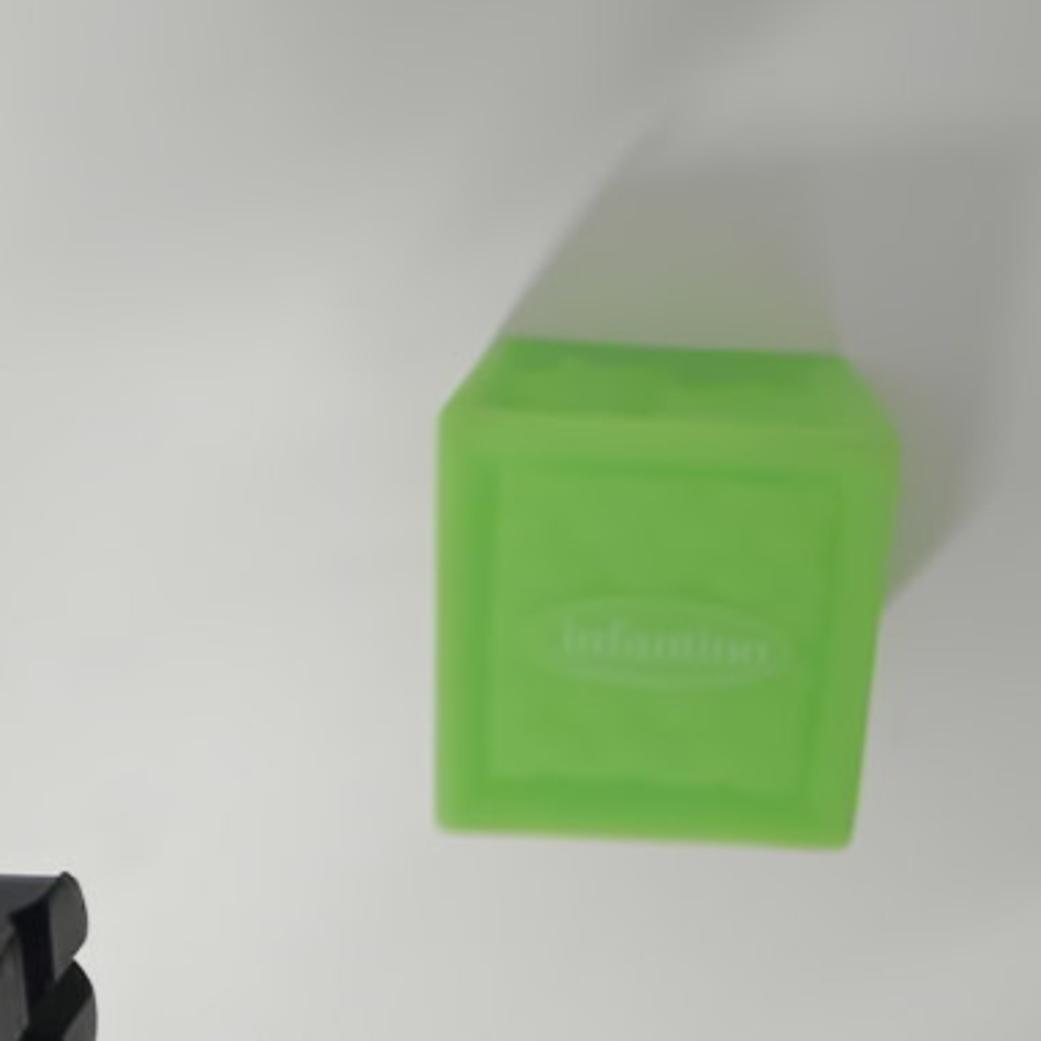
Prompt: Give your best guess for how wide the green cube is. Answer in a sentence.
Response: It measures about 5.3 cm.

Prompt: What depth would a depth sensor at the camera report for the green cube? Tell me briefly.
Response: Roughly 16.5 cm.

